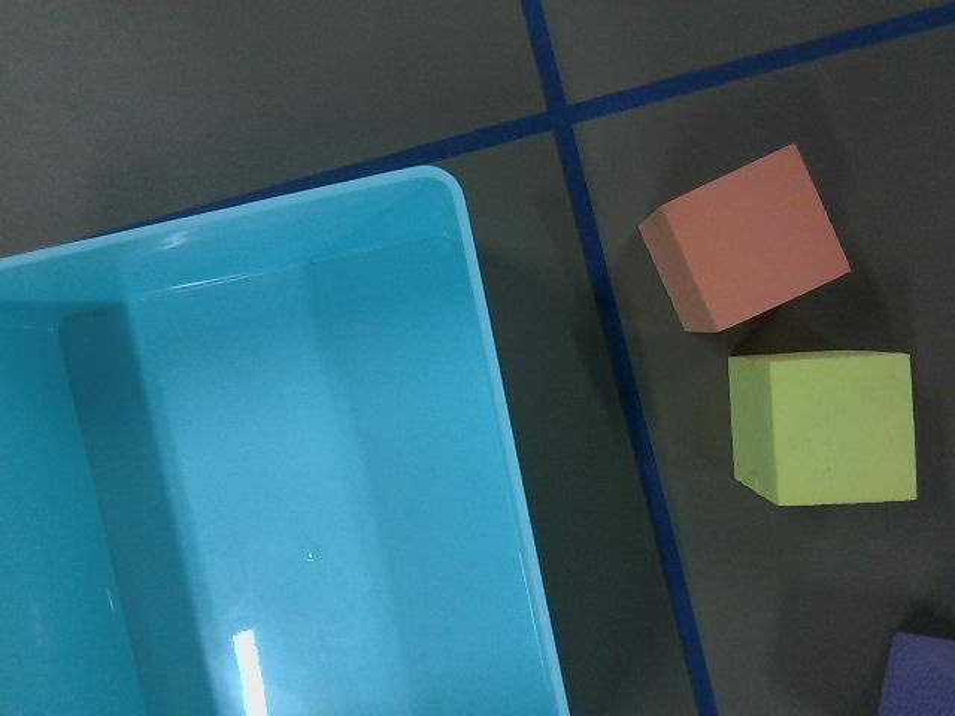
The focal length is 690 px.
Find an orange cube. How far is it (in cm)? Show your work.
Location: (748, 242)
Edge pixels: (714, 181), (772, 308)
Apparent size = √((772 - 714)² + (308 - 181)²) = 140 px
Physical size ≈ 6.1 cm
Distance = focal length × physical size / apparent size = 690 × 6.1 / 140 = 30.1 cm
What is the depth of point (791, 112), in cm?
34.8
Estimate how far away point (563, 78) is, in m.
0.353
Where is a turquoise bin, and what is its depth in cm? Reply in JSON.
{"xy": [263, 510], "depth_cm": 36.8}
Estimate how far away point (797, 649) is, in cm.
36.2
